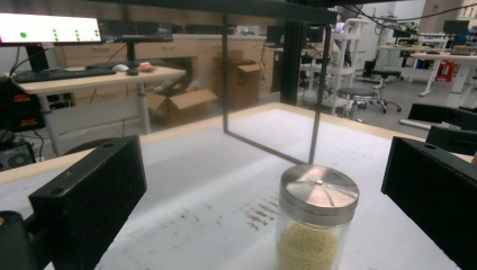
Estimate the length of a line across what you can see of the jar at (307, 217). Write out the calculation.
Physical span ~ 4.3 cm
Endpoints: (278, 215), (350, 221)
Span in pixels = sqrt((350 - 278)**2 + (221 - 215)**2) = 72 px
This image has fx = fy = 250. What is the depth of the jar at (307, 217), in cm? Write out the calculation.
Depth = focal length * physical span / span in pixels = 250 * 4.3 / 72 = 14.9 cm
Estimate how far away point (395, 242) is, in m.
0.243
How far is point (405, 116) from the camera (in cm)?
277.7
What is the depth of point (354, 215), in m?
0.279
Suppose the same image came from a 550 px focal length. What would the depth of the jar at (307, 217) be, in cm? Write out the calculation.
Depth = focal length * physical span / span in pixels = 550 * 4.3 / 72 = 32.8 cm
